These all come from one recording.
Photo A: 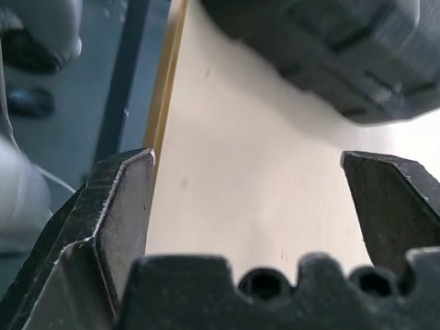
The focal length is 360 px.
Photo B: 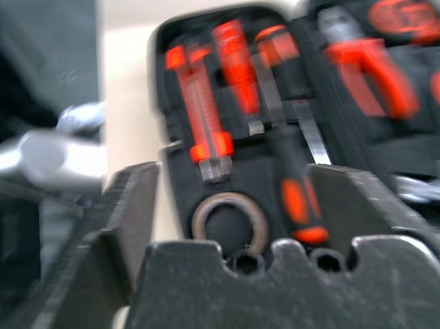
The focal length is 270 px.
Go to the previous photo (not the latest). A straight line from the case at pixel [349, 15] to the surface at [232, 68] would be 5.6 centimetres long.
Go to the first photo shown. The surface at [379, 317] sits 5.1 centimetres from the camera.
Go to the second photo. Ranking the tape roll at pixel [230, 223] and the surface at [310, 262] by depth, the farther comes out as the tape roll at pixel [230, 223].
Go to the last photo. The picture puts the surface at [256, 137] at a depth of 22.0 centimetres.
